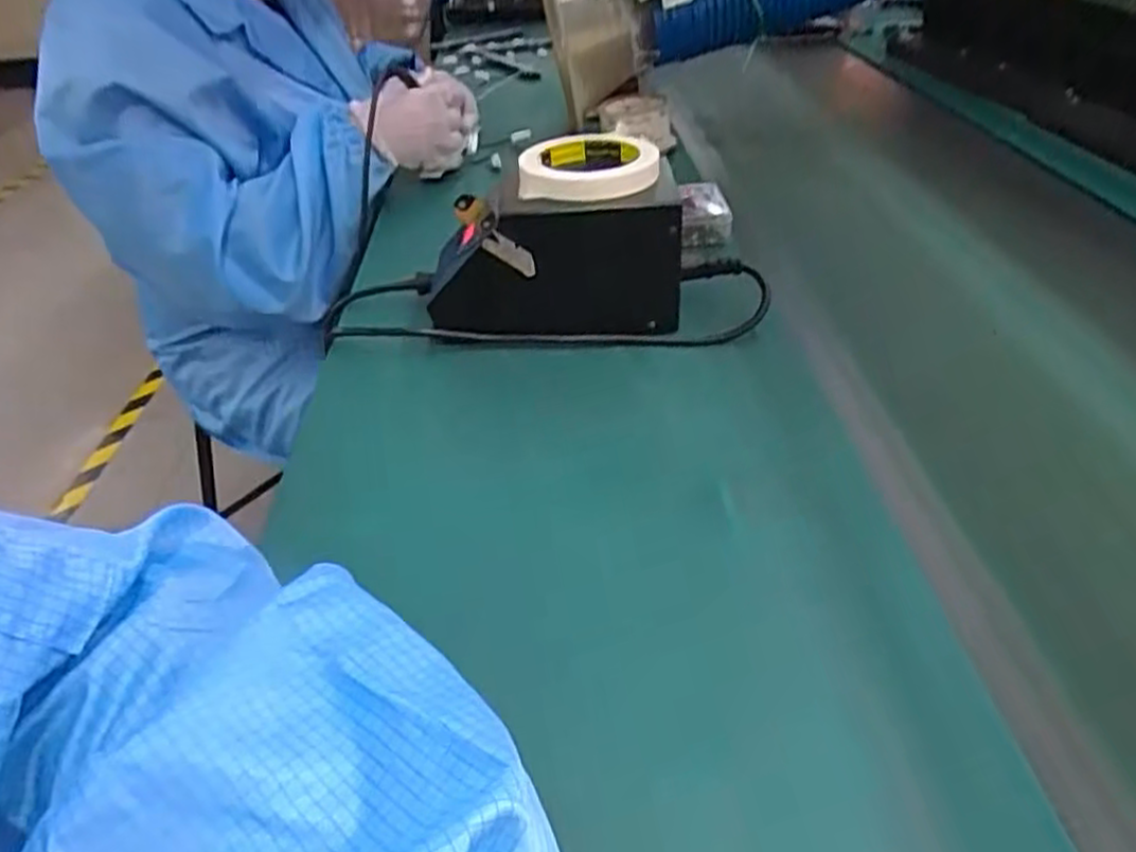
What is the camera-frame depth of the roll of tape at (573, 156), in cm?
58.4
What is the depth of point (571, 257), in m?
0.550
